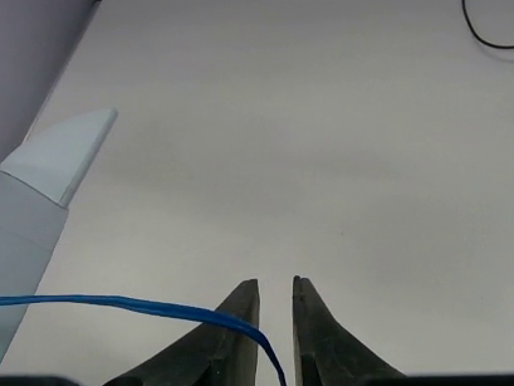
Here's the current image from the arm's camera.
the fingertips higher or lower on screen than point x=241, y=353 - Higher.
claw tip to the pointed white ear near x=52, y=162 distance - 8.4cm.
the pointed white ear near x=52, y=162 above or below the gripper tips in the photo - Above.
